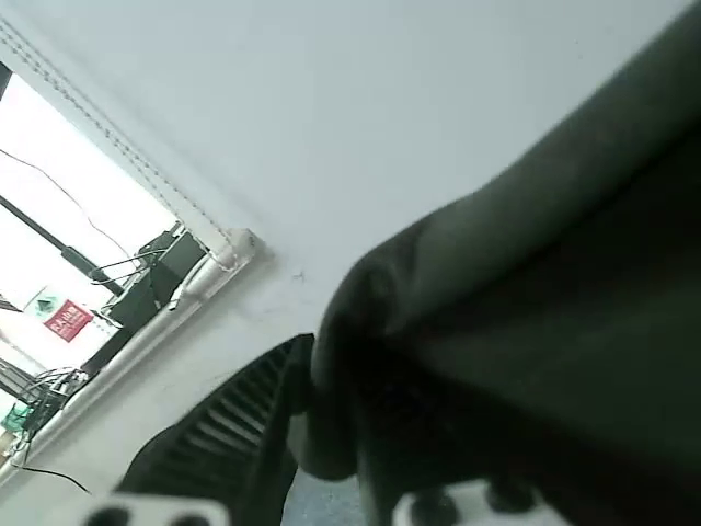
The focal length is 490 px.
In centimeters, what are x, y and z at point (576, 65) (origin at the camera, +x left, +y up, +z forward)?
(-19.8, 17.2, 43.0)

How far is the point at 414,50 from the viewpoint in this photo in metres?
0.431

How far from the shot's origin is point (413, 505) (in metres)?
0.073

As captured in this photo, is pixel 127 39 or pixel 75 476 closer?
pixel 127 39

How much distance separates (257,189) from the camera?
518 mm

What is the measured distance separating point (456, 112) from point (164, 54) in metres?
0.276

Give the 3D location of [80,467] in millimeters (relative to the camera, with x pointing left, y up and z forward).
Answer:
(444, -337, 823)

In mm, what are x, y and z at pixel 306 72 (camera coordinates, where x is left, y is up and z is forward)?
(38, 174, 452)

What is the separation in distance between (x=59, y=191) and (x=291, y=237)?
0.350 m

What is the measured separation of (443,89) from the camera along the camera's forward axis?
0.450 metres

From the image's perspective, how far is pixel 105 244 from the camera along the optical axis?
695mm

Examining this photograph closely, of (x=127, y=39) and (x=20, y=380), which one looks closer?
(x=127, y=39)

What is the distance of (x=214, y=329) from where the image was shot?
628mm

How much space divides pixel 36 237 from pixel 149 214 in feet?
0.525

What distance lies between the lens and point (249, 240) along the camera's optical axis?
541 millimetres

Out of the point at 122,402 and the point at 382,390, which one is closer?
the point at 382,390

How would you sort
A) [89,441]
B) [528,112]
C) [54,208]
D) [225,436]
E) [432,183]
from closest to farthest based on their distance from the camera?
[225,436]
[528,112]
[432,183]
[54,208]
[89,441]

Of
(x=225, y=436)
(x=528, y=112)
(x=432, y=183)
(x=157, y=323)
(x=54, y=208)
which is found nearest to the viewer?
(x=225, y=436)

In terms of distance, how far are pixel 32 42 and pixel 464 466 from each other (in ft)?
1.837

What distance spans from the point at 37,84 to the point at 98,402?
1.480ft

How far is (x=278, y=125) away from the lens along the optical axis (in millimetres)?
481

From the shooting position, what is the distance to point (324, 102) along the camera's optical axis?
0.464m

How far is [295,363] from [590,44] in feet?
1.398
